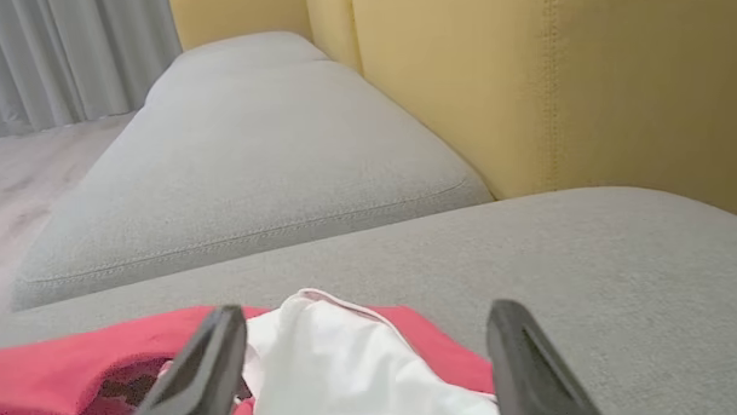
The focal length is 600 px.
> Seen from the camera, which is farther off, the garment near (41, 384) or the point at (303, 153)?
the point at (303, 153)
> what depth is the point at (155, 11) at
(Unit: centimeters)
355.2 centimeters
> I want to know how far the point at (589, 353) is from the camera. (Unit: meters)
0.297 meters
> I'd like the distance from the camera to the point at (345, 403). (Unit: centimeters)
24.7 centimeters
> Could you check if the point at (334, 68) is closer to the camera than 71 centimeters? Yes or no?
no
